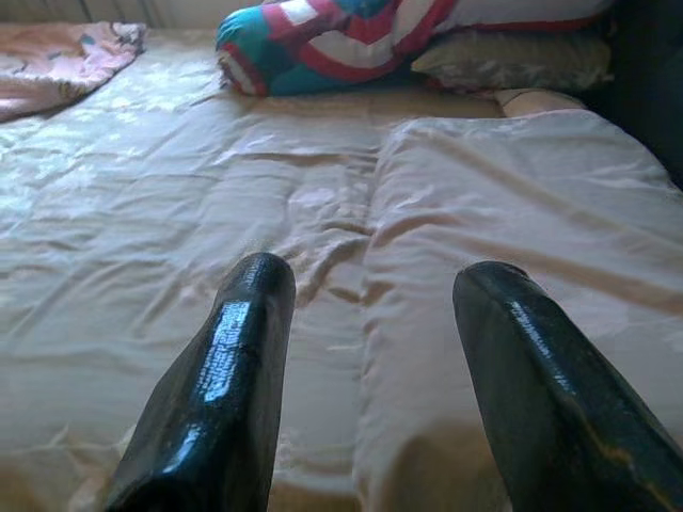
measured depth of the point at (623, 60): 82.6 centimetres
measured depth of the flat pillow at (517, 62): 86.5 centimetres
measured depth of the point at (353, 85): 97.9 centimetres
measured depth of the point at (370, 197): 68.0 centimetres
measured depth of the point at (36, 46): 116.5 centimetres
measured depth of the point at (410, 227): 46.0 centimetres
